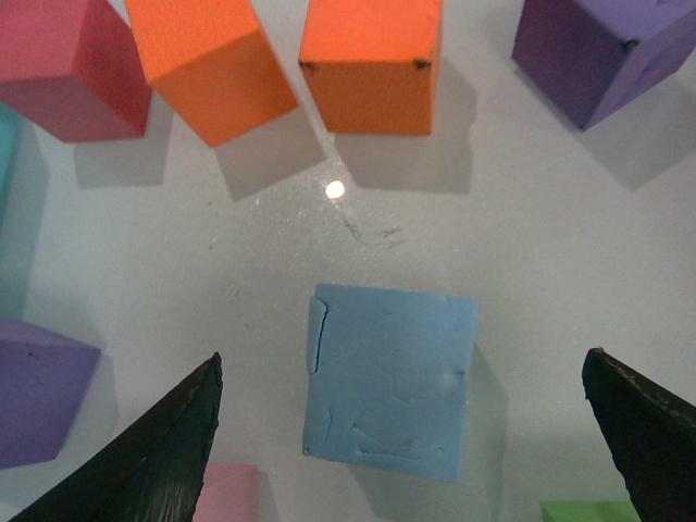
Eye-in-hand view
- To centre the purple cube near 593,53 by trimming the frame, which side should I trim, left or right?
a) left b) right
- a)
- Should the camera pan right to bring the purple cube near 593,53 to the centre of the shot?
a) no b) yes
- b)
